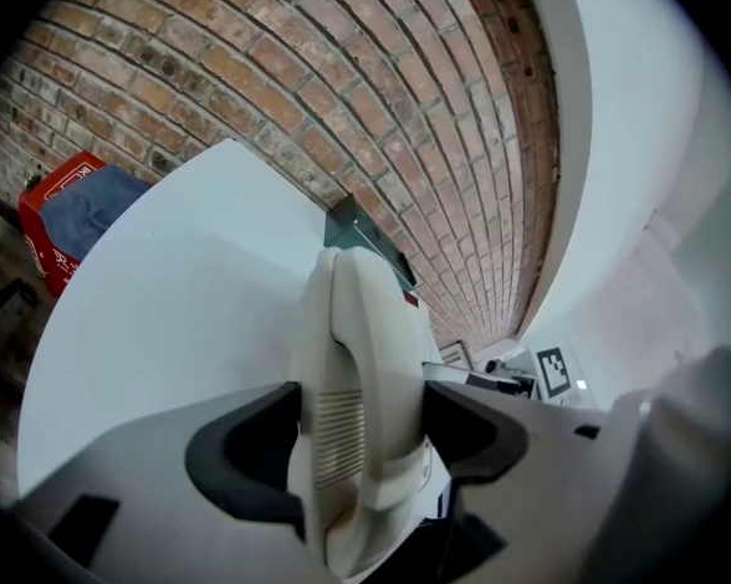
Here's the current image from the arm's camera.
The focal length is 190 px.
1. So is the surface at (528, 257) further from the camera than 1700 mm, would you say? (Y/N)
N.
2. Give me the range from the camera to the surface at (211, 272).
Roughly 145 mm.
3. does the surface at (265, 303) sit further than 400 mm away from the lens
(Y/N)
N.
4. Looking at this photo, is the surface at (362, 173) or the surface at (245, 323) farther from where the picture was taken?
The surface at (362, 173).
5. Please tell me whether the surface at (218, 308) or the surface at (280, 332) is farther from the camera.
The surface at (280, 332).
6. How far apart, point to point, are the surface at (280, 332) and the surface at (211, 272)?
Roughly 89 mm.
